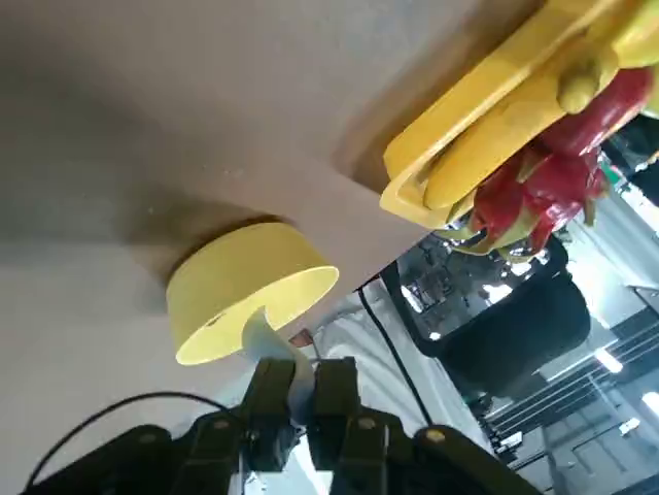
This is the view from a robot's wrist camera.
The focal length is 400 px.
> Is the gap between the camera and the spot at (422, 58) smaller than 40 cm? (yes/no)
yes
> How far is the spot at (576, 30) from me, looking through this camera? In centimeters, please. A rough figure will do.
21
> Is it the case that the spot at (474, 462) lies farther from the camera than the yellow bowl at (245, 293)? (yes/no)
no
> Using depth, how far is the spot at (576, 30) from the yellow bowl at (245, 293)? In centimeters, please. A rough figure will do.
22
> From the spot at (543, 475), how far is the spot at (419, 335)? In centimeters, please. A rough figure will do.
569
> How far does the camera sit from the spot at (406, 34)? In centimeters, please. A rough figure will do.
18
> Based on this photo, what's the distance between the spot at (406, 34) and the spot at (474, 462)? In centimeters, please. A rough figure will do.
18
> Compute the depth of the spot at (419, 335) in camera coordinates. In centimeters, please. A rough figure will do.
115
